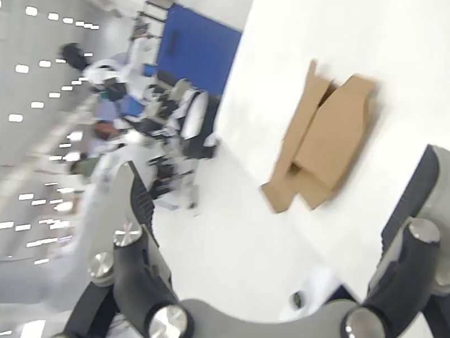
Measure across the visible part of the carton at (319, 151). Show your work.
Real size ~ 16.9 cm
Endpoints: (301, 198), (349, 77)
Size in pixels = sqrt((349 - 301)**2 + (198 - 77)**2) = 130 px
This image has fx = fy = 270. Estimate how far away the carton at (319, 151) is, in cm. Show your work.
Distance from the camera = focal length * real size / size in pixels = 270 * 16.9 / 130 = 35.1 cm
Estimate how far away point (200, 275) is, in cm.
242.7
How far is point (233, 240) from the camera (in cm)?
202.8
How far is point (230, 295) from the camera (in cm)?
188.6
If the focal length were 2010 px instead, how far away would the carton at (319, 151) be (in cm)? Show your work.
Distance from the camera = focal length * real size / size in pixels = 2010 * 16.9 / 130 = 261.3 cm
